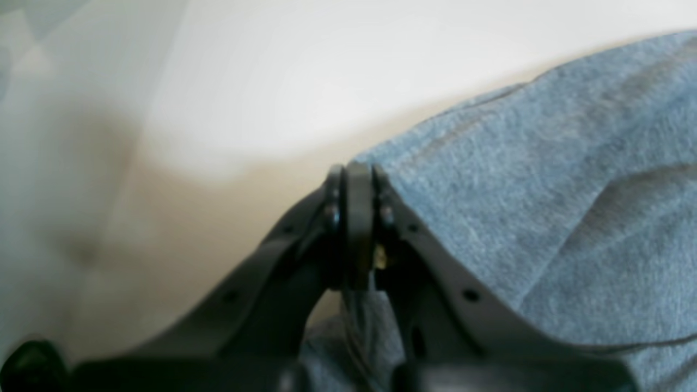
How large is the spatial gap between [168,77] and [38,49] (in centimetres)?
10.9

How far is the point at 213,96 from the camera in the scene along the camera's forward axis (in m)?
0.193

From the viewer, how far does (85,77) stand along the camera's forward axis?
20.6 centimetres

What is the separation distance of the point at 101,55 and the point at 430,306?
0.871ft

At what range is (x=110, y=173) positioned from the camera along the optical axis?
21.0 centimetres

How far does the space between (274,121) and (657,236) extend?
220 millimetres

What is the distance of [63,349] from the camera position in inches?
9.14

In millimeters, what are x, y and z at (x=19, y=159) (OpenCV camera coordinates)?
(-256, -30, 220)

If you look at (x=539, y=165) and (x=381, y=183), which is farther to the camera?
(x=539, y=165)

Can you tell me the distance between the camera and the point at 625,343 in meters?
0.152

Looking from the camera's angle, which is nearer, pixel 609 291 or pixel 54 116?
pixel 609 291

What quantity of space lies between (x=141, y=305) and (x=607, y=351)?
29.6 cm

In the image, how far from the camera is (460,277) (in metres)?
0.069

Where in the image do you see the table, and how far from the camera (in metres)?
(304, 71), 0.183 metres

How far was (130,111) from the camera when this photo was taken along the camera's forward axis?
203 mm

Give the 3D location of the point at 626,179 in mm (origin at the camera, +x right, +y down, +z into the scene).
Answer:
(141, -10, 151)

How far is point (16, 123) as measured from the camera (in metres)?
0.218

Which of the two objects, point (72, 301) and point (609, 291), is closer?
point (609, 291)
